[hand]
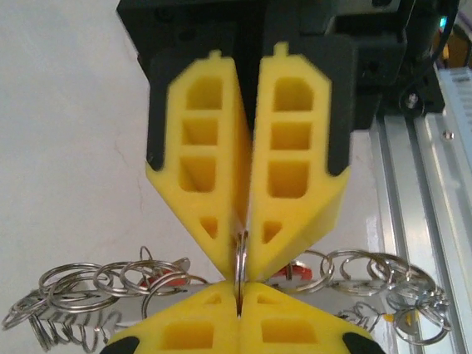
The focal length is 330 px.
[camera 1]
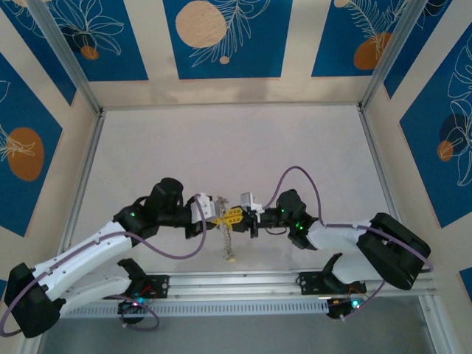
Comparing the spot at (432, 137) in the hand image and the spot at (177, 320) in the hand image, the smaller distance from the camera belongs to the spot at (177, 320) in the hand image.
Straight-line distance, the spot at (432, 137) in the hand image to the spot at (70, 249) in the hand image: 36.3 cm.
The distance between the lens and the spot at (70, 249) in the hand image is 28.9 cm.
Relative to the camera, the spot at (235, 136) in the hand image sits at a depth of 9.4 cm.
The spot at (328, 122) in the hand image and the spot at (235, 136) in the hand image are 2.6 cm apart.
